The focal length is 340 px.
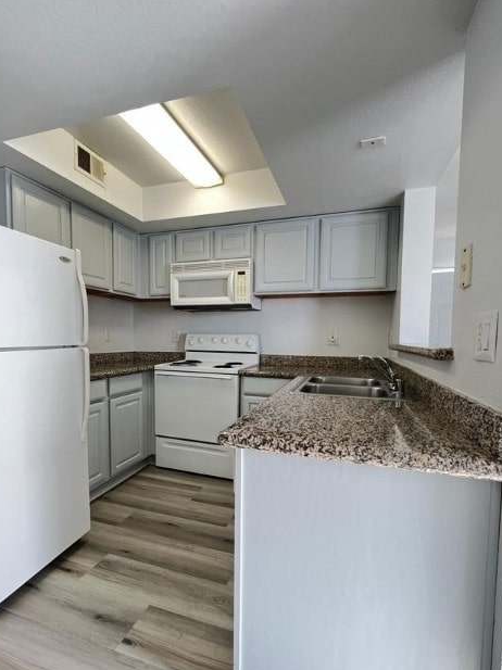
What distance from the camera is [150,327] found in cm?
355

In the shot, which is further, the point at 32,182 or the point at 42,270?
the point at 32,182

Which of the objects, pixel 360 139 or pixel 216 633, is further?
pixel 360 139

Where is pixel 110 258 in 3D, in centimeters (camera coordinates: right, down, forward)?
(-118, -62, 281)

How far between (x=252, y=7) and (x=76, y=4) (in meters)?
0.54

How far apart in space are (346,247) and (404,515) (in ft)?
7.60

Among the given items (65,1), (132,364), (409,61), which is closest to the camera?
(65,1)

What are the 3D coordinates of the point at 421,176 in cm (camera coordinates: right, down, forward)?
(101, -94, 221)

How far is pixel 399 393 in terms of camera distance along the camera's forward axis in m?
1.74

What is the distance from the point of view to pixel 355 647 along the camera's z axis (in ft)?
2.71

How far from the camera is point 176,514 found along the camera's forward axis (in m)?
2.13

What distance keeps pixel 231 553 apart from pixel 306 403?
1070 millimetres

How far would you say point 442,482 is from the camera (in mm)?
781

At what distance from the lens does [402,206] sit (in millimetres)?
2559

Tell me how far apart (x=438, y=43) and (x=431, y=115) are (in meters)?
0.40

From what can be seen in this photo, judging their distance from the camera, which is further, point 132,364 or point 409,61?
point 132,364

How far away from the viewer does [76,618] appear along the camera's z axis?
1.29 meters

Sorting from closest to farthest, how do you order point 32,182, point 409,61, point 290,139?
point 409,61 → point 290,139 → point 32,182

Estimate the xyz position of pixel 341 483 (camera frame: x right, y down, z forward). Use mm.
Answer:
(223, 374, 837)

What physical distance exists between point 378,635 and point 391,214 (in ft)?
8.61

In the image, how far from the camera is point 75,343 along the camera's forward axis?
176 cm

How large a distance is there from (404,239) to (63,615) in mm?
2805

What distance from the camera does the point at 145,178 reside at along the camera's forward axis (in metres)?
2.85
